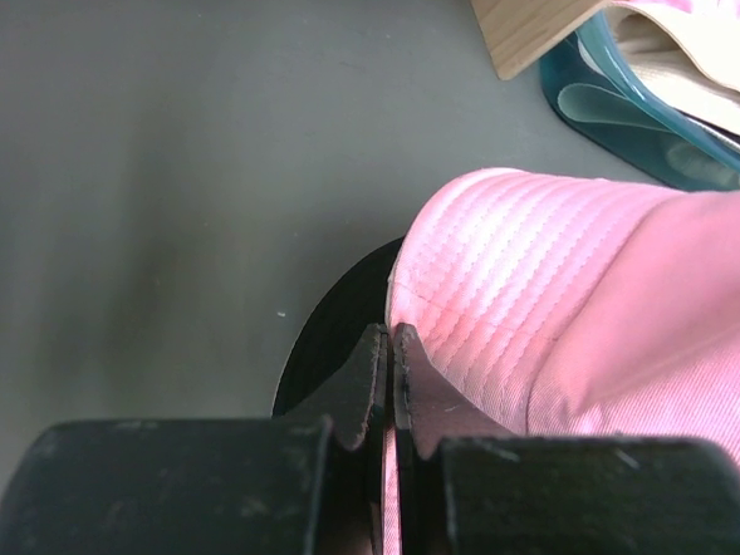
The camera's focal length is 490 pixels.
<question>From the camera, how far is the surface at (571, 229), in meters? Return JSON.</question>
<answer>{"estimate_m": 0.181}</answer>
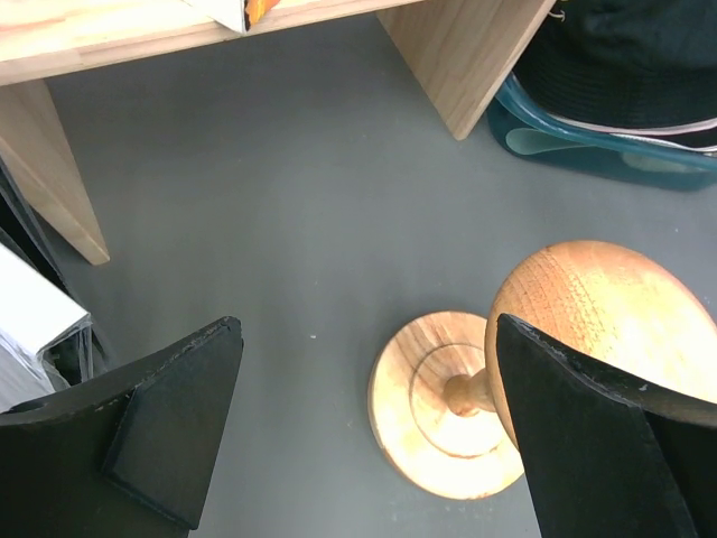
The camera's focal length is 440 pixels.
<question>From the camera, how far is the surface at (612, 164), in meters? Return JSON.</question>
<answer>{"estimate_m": 0.511}</answer>
